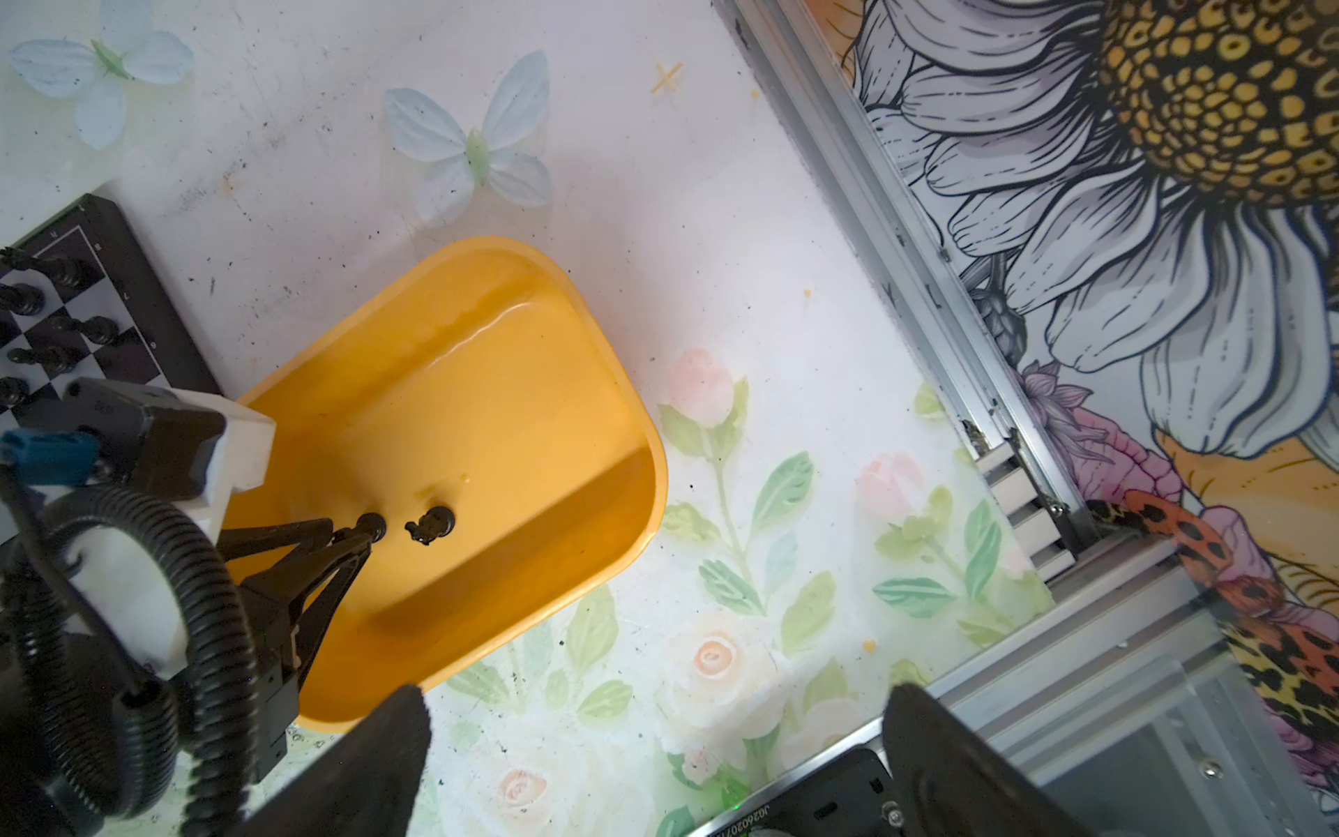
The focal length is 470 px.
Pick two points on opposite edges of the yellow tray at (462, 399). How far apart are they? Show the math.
Physical span ~ 16.3 cm
Edge pixels: (330, 332), (517, 636)
Span in pixels = sqrt((517 - 330)**2 + (636 - 332)**2) = 357 px
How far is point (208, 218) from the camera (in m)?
0.299
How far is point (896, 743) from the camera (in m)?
0.088
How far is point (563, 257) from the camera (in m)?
0.293
